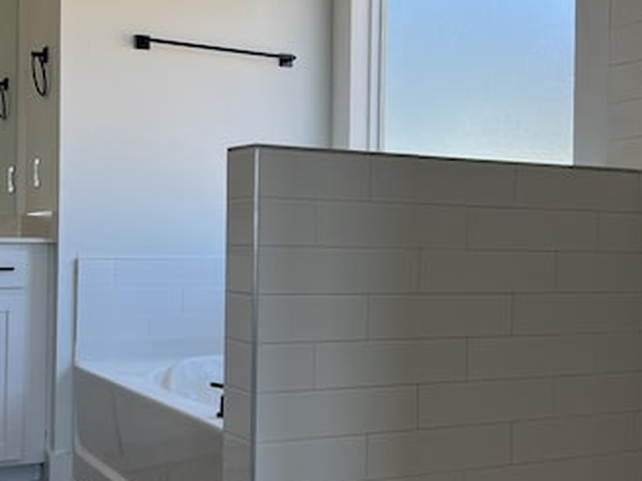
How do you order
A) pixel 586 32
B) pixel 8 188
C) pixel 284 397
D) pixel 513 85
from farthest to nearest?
pixel 8 188 > pixel 513 85 > pixel 586 32 > pixel 284 397

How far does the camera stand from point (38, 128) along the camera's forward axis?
11.4 ft

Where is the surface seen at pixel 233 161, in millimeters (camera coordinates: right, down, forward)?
(-172, -157, 1892)

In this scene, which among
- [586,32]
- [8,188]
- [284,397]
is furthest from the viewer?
[8,188]

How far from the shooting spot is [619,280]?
7.38ft

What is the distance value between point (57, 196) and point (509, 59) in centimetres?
155

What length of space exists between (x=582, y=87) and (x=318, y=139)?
1412 millimetres

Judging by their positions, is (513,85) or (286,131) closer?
(513,85)

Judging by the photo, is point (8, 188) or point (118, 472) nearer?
point (118, 472)

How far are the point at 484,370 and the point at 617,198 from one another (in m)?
0.53

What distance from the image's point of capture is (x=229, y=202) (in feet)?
6.23

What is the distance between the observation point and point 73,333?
325 cm

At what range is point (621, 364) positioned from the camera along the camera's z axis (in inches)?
88.8

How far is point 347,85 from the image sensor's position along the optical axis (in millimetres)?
3703

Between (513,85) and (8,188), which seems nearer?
(513,85)

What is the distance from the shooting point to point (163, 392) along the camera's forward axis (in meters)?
2.69

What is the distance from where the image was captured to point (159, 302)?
3366mm

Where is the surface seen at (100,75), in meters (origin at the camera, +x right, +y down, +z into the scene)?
(-0.76, -0.57, 3.28)

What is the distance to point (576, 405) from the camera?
2.18 meters

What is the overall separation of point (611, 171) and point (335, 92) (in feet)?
5.61

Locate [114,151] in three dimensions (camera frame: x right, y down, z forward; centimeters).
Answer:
(-72, -31, 331)

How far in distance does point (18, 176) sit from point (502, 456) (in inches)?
92.5

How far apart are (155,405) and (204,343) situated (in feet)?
2.98
